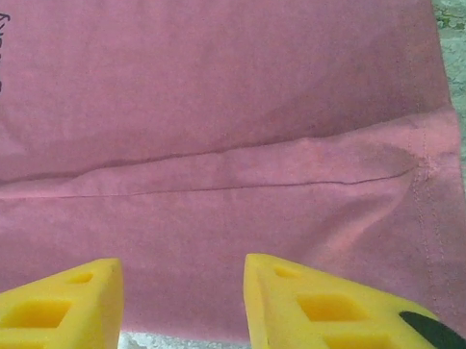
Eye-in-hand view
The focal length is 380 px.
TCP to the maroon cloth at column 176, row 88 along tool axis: 0.166 meters
